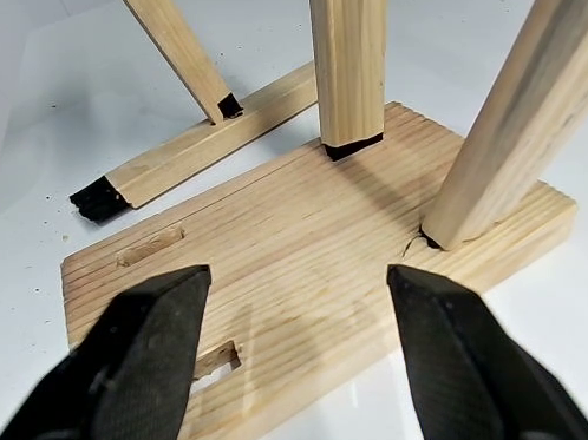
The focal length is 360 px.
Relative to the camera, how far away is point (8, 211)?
1.013ft

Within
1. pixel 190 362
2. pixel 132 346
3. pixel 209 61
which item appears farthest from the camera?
pixel 209 61

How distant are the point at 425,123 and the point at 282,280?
136 millimetres

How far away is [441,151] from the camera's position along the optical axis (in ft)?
0.671

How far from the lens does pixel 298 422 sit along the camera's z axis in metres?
0.144

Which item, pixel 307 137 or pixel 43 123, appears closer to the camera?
pixel 307 137

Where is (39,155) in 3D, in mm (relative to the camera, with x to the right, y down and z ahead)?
(-243, -61, 365)

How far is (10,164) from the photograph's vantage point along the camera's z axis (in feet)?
1.203

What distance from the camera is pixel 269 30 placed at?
463mm

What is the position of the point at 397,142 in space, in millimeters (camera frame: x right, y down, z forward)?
(63, -47, 219)

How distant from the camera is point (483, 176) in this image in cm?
12.6

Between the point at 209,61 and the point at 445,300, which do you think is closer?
the point at 445,300

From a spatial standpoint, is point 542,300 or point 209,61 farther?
point 209,61

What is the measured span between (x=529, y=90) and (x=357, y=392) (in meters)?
0.126

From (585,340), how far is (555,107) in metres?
0.104

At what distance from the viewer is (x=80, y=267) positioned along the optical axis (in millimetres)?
205

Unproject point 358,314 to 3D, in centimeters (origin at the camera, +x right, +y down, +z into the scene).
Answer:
(2.7, 4.0, 14.7)

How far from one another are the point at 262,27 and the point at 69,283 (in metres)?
0.397

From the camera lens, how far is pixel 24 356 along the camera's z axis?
201mm

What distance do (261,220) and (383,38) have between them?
0.111 m

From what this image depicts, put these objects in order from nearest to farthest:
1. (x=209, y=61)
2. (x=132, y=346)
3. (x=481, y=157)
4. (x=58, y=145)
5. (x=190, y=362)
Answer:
1. (x=132, y=346)
2. (x=190, y=362)
3. (x=481, y=157)
4. (x=209, y=61)
5. (x=58, y=145)

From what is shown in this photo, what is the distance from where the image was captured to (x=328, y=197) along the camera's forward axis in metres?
0.200

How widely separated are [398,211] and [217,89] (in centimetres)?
17.3
